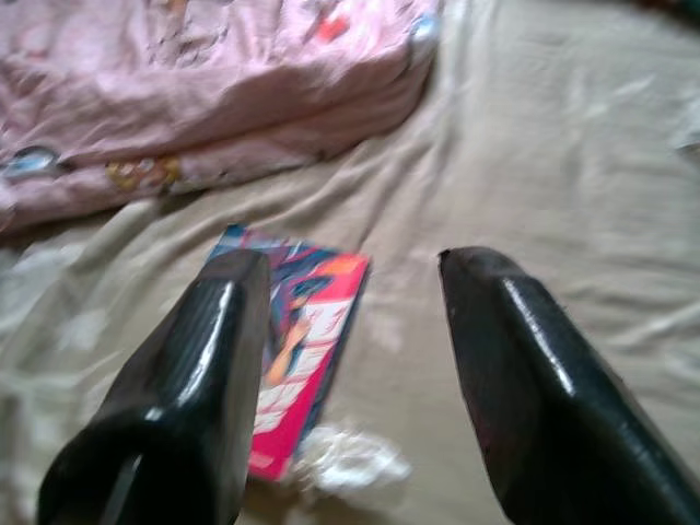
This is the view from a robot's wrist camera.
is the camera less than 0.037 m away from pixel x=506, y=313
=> No
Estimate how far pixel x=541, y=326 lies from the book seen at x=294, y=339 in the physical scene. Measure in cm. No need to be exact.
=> The distance is about 32 cm.
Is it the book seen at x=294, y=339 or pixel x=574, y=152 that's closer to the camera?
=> The book seen at x=294, y=339 is closer.
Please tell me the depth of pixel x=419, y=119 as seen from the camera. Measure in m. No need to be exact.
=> It's 0.56 m away.
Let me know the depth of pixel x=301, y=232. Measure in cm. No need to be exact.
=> I'd estimate 45 cm.
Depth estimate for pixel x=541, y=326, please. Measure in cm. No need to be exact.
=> It's about 6 cm away.
